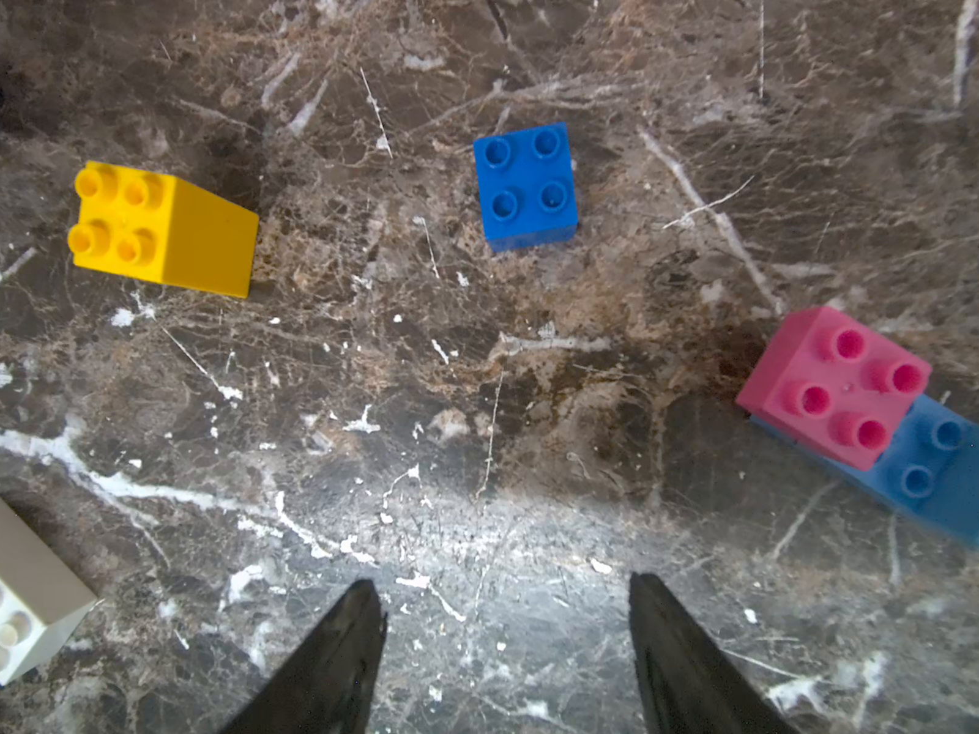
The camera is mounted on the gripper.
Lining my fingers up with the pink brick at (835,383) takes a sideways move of 89 mm to the right.
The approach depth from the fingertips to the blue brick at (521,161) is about 88 mm.
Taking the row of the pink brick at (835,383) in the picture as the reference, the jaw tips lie below it.
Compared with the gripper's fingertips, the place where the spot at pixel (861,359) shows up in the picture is higher.
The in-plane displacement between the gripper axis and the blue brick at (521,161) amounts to 4 mm to the right and 83 mm up.
